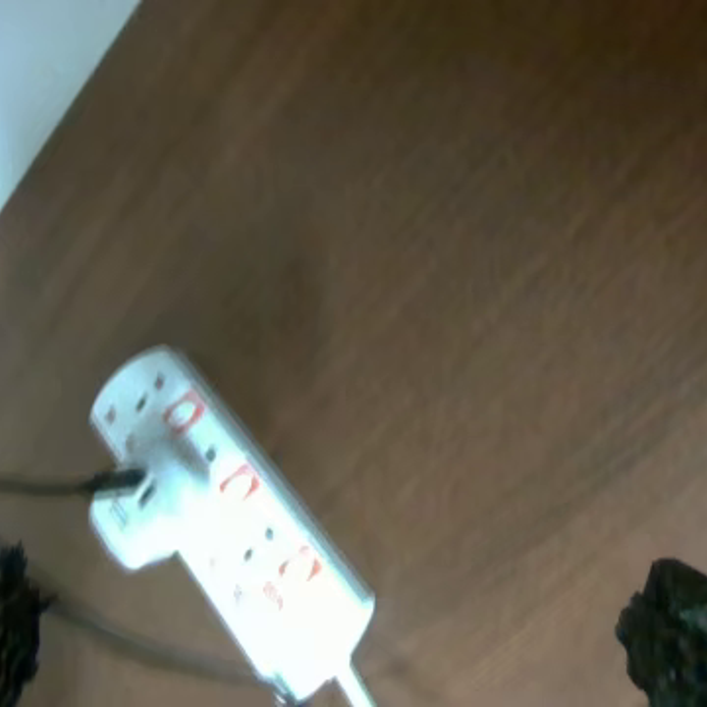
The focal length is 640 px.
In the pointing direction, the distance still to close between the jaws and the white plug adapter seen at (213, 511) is 20.2 cm.
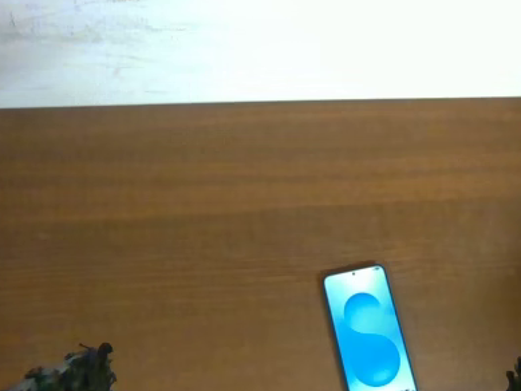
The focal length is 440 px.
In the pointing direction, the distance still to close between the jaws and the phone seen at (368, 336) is 31.0 cm.
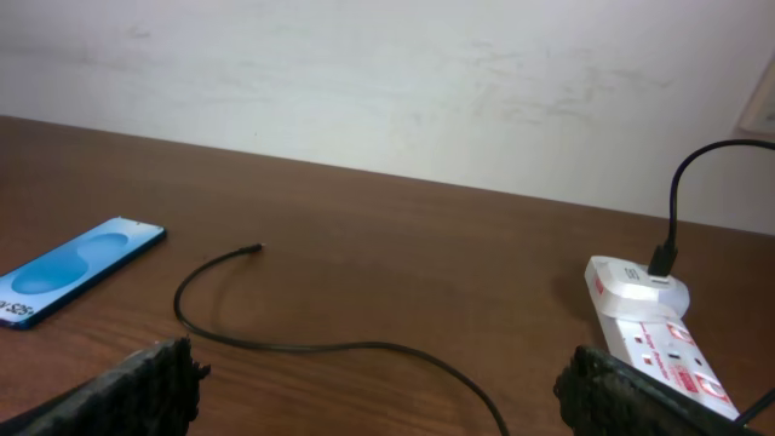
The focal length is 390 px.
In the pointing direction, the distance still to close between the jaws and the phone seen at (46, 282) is 21.6 cm.
